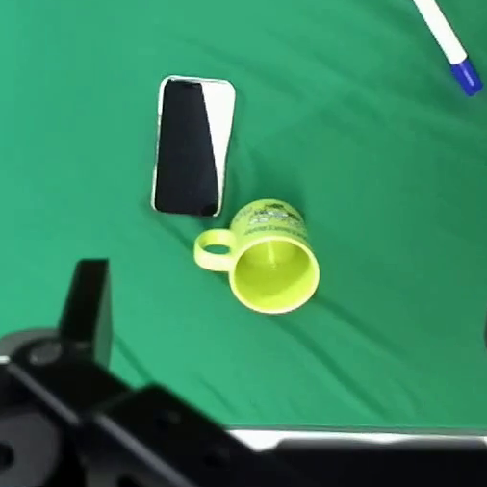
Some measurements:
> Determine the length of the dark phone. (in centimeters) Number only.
14.2
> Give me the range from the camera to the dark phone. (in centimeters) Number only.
74.3
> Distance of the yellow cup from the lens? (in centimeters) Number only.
74.7
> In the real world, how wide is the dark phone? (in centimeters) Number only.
6.1
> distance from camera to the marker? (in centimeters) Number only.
67.9
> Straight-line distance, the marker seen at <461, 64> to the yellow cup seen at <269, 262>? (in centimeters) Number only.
27.1
